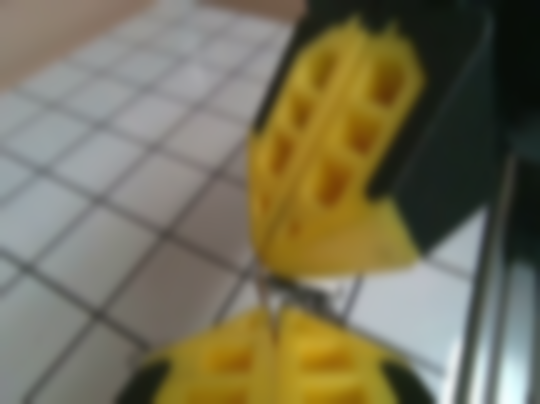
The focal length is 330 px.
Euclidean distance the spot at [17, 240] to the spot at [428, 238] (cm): 41.6
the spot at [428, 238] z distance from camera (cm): 8.4
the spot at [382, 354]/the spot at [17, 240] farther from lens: spot at [17, 240]
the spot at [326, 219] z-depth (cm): 7.6
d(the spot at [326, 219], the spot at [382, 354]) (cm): 3.0
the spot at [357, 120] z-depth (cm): 7.6
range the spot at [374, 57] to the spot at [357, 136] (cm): 1.8
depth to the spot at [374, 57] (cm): 7.5
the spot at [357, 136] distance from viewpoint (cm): 7.9
